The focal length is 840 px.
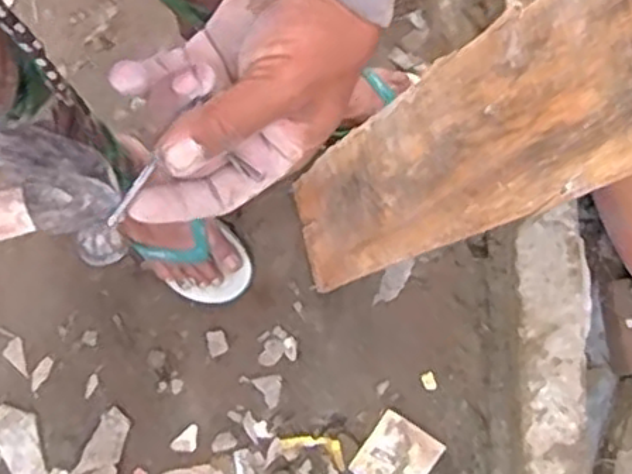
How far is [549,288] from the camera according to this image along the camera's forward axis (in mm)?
874

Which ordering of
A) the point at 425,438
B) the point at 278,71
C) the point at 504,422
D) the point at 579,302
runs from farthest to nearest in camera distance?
the point at 425,438, the point at 504,422, the point at 579,302, the point at 278,71

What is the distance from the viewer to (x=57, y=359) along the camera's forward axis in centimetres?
126.0

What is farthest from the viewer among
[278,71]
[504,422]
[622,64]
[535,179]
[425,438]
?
[425,438]

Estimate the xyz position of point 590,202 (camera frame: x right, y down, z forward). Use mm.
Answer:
(336, -42, 997)

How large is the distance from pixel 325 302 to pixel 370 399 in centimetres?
15.0

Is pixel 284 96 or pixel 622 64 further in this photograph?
pixel 622 64

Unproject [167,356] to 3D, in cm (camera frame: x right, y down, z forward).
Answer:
(-20.7, 16.7, 122.9)

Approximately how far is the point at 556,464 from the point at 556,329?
137 millimetres

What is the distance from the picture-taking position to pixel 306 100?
41.6 cm

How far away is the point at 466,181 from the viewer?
2.651 ft

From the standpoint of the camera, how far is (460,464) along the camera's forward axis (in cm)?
114.0

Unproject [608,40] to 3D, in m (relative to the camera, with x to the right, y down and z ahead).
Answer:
(0.219, -0.147, 0.601)

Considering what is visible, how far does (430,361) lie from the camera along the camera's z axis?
1177 mm

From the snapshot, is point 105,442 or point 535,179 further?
point 105,442

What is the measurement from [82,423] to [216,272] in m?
0.277

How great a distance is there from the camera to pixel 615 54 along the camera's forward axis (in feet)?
1.962

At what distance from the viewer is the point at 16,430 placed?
124.2 cm

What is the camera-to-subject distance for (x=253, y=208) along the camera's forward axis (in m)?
1.240

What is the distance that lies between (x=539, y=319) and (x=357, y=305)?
377mm

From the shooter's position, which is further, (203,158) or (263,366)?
(263,366)

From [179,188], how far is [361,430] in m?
0.810

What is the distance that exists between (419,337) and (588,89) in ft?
2.025
